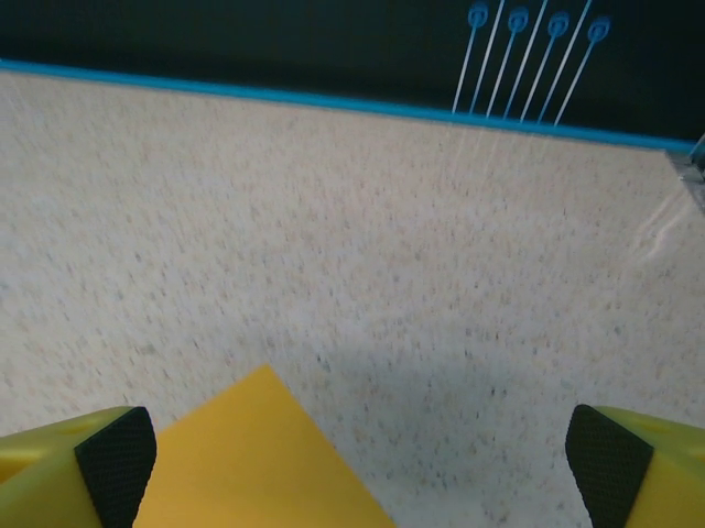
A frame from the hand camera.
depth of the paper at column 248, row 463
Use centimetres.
20.8 centimetres.
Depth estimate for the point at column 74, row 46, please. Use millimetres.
460 millimetres.
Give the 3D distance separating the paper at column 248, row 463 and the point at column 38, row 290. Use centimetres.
17.5 centimetres.
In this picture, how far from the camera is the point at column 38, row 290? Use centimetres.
26.4 centimetres.
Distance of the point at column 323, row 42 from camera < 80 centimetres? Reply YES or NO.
YES.
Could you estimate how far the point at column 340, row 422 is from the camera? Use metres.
0.224 metres.
